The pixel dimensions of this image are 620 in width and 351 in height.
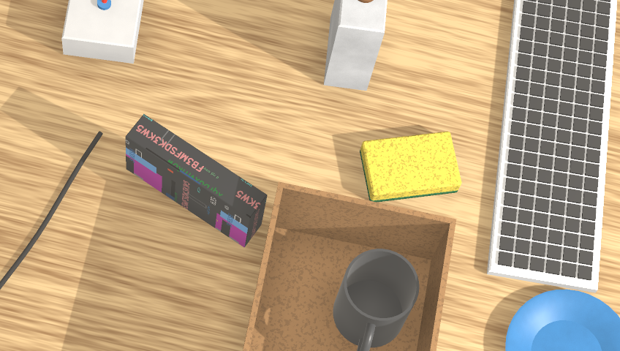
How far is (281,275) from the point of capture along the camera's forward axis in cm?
171.9

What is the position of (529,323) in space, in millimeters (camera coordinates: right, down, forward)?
(253, 170, 1719)

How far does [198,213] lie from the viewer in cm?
173.0

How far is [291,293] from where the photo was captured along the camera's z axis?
1712 mm

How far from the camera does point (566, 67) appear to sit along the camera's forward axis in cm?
185.1

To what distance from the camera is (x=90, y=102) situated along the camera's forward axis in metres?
1.784

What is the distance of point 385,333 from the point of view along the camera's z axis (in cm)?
164.9

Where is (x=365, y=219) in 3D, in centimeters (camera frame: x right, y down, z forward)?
(6.2, 4.9, 167.2)

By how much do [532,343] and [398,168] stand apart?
0.256 metres

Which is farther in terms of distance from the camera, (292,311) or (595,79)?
(595,79)

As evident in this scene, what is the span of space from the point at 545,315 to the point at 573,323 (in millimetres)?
35

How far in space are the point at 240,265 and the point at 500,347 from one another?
31.4cm

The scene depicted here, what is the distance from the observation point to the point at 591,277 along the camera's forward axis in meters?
1.746

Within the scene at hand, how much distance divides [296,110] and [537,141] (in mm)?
293

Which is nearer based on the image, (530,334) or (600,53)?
(530,334)

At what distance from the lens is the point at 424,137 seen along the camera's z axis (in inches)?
70.17

